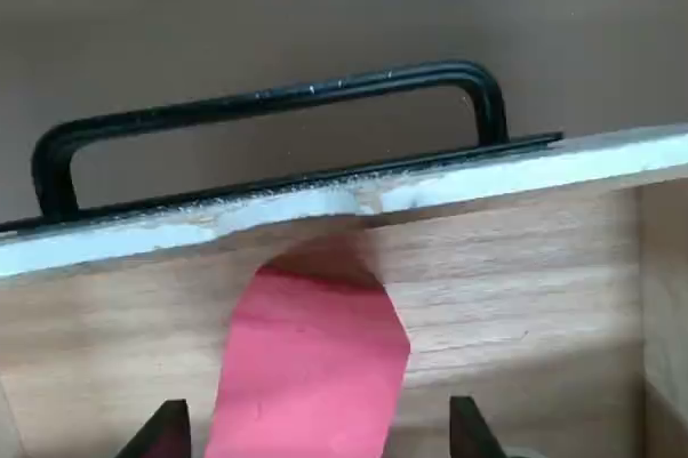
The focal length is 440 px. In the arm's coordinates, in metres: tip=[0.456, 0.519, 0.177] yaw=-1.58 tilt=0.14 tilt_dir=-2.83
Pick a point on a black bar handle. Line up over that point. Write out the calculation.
Black bar handle: at (57, 145)
Going straight down, the gripper lands at: (323, 400)
Error right in the picture: about -0.091 m
Error up in the picture: about 0.088 m
Picture right, in the arm's axes = (cos(yaw), sin(yaw)) = (cos(-1.58), sin(-1.58)) = (-0.009, -1.000)
Picture up, in the arm's axes = (-sin(yaw), cos(yaw)) = (1.000, -0.009)
Move = error right * picture right + error up * picture up = -0.091 * (-0.009, -1.000) + 0.088 * (1.000, -0.009) = (0.089, 0.090) m
Target = tip + move = (0.456, 0.519) + (0.089, 0.090) = (0.545, 0.609) m
Distance to move = sqrt(0.089^2 + 0.090^2) = 0.127 m
Lined up to begin with (within 0.02 m)? 0.127 >= 0.02, so no
